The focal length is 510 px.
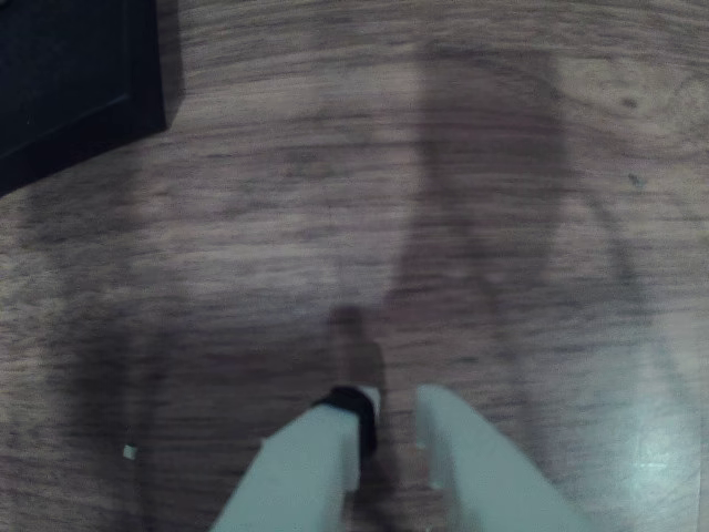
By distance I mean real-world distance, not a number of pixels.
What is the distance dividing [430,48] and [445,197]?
1.90 inches

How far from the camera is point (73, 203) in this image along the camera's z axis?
145 millimetres

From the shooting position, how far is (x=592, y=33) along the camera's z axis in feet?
0.462

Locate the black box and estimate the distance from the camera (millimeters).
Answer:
(67, 78), 124 millimeters

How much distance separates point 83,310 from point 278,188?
71 mm

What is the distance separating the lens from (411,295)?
132mm

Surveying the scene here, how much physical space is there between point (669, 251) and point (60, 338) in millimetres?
191

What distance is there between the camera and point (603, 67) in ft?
0.456

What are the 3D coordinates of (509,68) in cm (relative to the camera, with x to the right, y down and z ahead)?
(5.1, -5.6, 14.1)

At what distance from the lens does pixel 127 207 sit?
143 mm

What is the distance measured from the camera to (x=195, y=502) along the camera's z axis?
0.125 meters

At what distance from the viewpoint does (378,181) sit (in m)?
0.138

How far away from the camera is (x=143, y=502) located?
4.96 inches

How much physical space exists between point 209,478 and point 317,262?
0.068 meters

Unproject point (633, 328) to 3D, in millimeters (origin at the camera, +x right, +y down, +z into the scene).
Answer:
(83, 22, 125)
